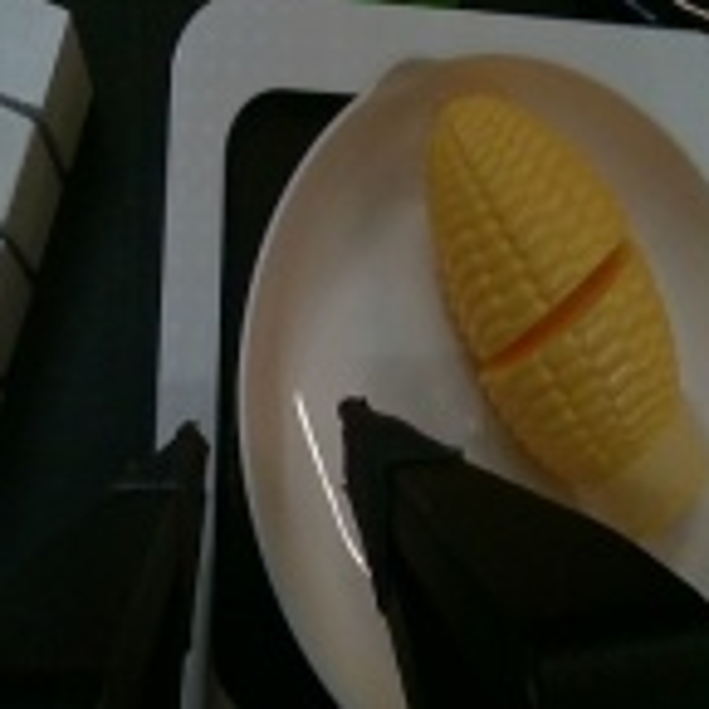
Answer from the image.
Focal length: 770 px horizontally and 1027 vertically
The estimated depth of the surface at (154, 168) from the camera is 207 mm.
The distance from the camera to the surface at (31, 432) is 191 mm.
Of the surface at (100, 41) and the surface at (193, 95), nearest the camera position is the surface at (193, 95).
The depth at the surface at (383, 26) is 193 mm.
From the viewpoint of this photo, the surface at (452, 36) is 197 mm away.
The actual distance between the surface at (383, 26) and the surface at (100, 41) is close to 81 mm.
